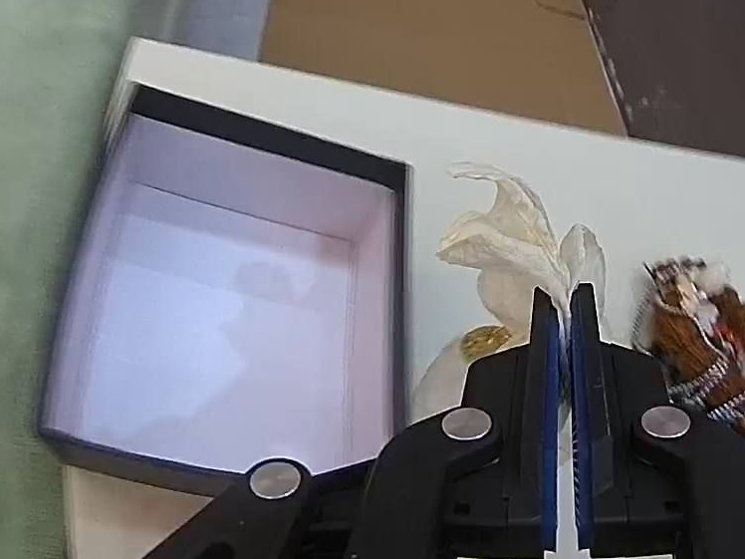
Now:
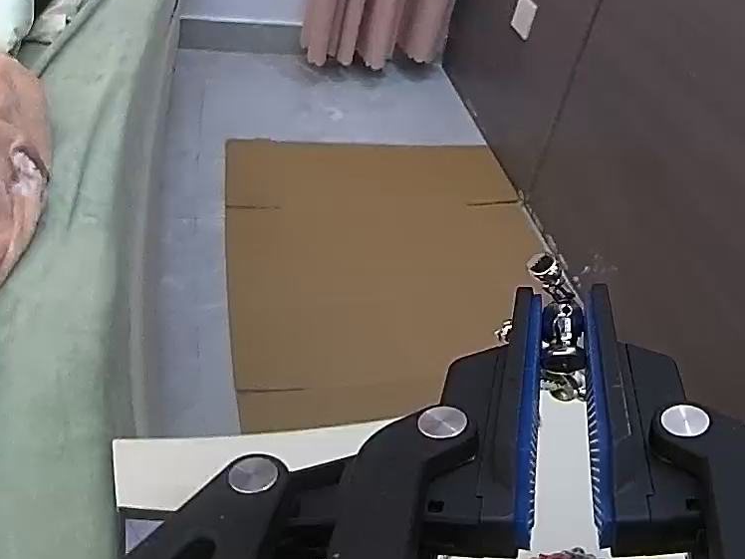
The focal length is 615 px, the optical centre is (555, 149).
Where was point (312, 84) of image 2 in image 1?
out of view
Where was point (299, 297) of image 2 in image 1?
[343, 37]
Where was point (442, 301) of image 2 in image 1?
[492, 86]
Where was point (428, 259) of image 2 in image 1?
[487, 41]
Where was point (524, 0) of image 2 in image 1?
out of view
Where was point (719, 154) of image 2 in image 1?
out of view
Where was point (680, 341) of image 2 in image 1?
hidden
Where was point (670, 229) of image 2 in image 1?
out of view
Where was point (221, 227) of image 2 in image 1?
out of view
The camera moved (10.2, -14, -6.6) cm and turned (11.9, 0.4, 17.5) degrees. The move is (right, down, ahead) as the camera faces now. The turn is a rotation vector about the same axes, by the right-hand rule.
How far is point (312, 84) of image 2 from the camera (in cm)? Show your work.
Same point in image 1: out of view, so can't triangulate
Depth by eye ≈ 162.8 cm
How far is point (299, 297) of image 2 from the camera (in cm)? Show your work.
Same point in image 1: (343, 37)
Lens distortion: too large to triangulate
Depth by eye ≈ 101.9 cm
